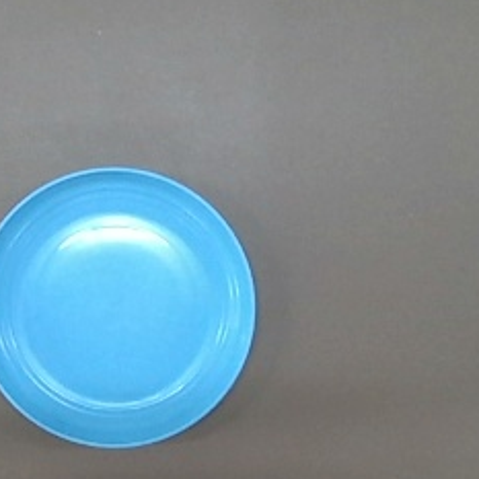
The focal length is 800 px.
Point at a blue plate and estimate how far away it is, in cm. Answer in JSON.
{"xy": [116, 286], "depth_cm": 57.3}
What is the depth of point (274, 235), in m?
0.576
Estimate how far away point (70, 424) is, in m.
0.570
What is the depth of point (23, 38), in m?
0.561
